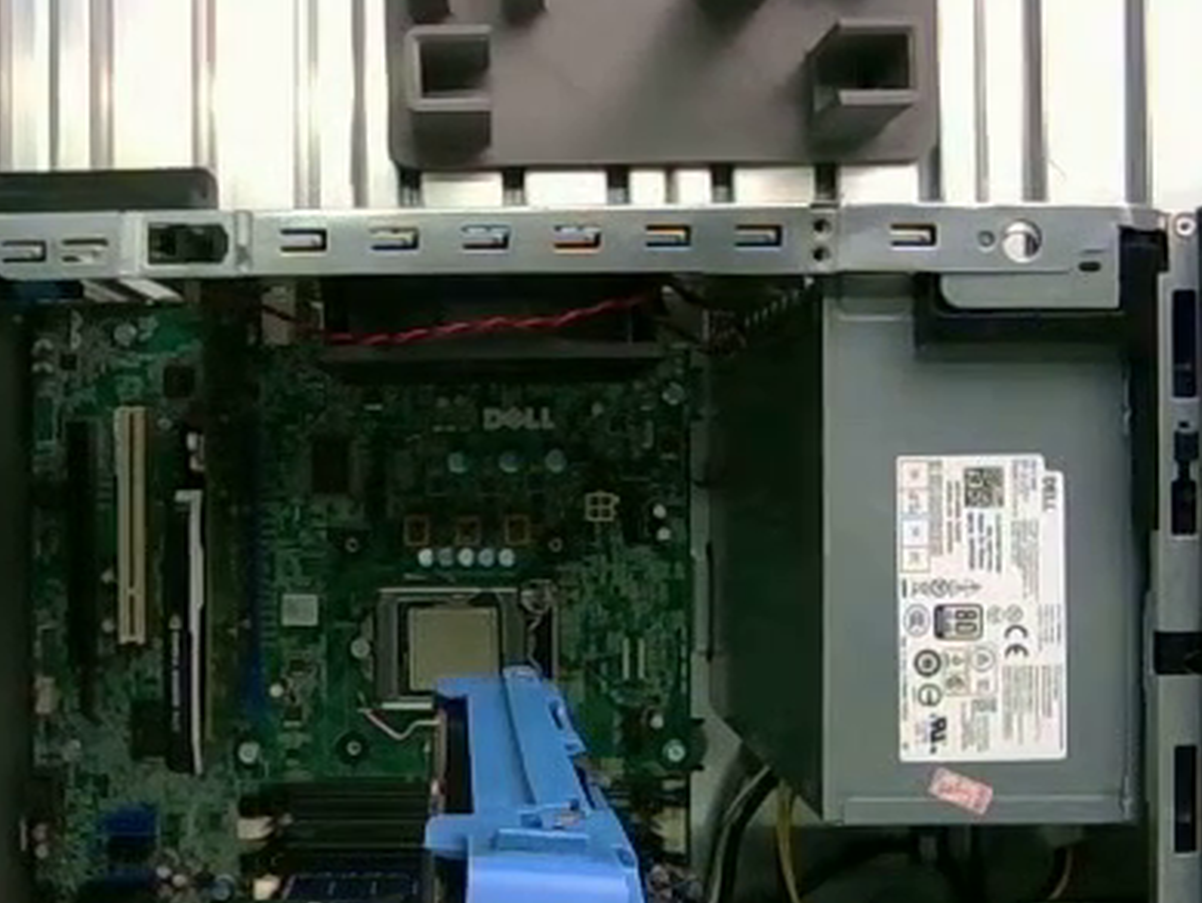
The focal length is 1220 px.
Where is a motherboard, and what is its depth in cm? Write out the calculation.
Location: (288, 534)
Edge pixels: (36, 641), (693, 645)
Span in the image = sqrt((693 - 36)^2 + (645 - 641)^2) = 657 px
True span: about 24.2 cm
Distance = focal length * true span / span in the image = 1220 * 24.2 / 657 = 44.9 cm
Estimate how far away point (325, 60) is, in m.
0.465
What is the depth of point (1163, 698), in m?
0.296
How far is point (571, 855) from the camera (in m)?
0.133
